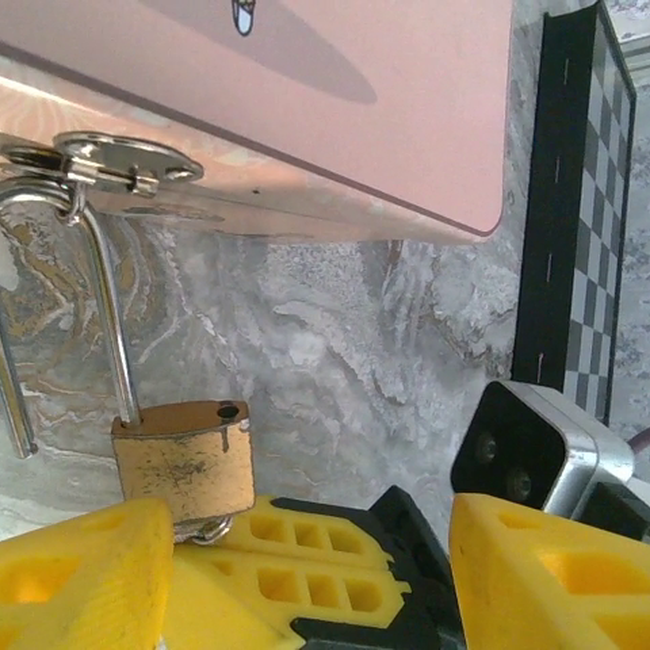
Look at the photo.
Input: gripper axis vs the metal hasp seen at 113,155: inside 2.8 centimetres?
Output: nope
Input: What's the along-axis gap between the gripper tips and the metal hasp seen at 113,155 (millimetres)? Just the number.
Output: 11
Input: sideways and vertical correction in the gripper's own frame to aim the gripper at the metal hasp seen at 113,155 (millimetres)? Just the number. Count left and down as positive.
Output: (+29, -61)
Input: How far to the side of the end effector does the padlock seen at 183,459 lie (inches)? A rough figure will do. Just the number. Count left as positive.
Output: +1
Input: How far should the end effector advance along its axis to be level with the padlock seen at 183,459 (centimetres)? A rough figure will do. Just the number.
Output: 2
